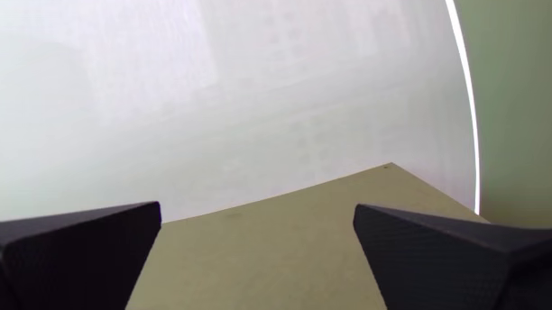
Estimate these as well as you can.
**Question:** Depth of the spot at (x=294, y=13) from the viewer in cm? Round it. Spell it out.
**Answer:** Fifty-five centimetres

**Question:** the camera and the spot at (x=100, y=4) less than 40 centimetres apart?
**Answer:** Nope

**Question:** Please report the distance between the lens and the spot at (x=438, y=45). (Unit: cm) Round it. Spell it out.
**Answer:** Fifty-nine centimetres

**Question:** which one is more distant the spot at (x=461, y=212) or the spot at (x=64, y=98)
**Answer:** The spot at (x=64, y=98)

**Question:** Say how far the spot at (x=100, y=4) is from the spot at (x=160, y=104). (Unit: cm) Round it. Spell it out.
**Answer:** Twenty-five centimetres

**Question:** How far does the camera sit from the spot at (x=171, y=213) in cm? Round it. Spell it out.
**Answer:** Sixty centimetres

**Question:** Report the depth value at the spot at (x=160, y=104). (Unit: cm) Round it. Spell it out.
**Answer:** Fifty-five centimetres

